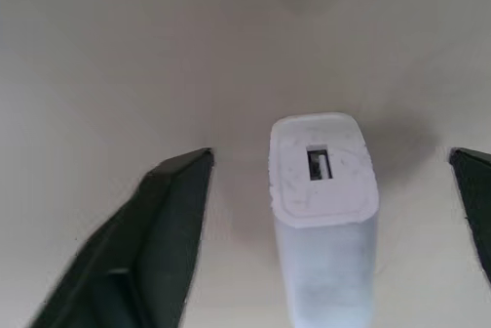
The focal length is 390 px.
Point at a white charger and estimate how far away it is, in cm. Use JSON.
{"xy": [322, 218], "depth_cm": 8.1}
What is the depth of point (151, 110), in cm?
9.7
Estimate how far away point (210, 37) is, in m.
0.087
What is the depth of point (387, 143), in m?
0.108
